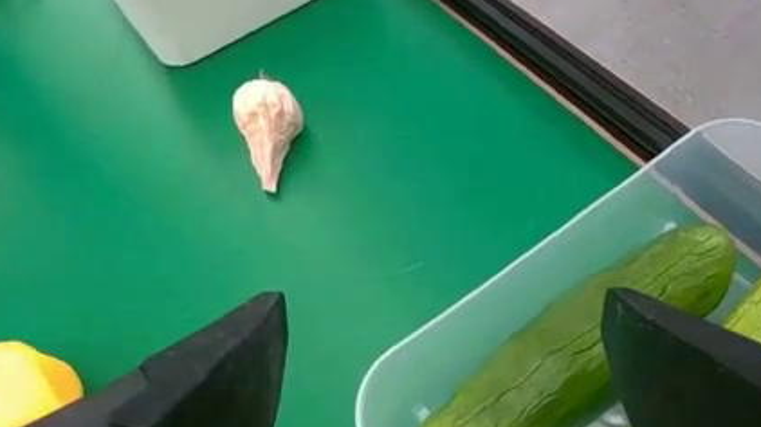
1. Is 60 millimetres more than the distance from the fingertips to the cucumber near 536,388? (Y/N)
N
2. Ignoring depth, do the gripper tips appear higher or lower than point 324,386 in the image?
higher
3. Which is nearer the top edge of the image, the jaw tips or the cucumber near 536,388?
the jaw tips
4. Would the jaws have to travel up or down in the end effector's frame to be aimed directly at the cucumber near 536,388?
down
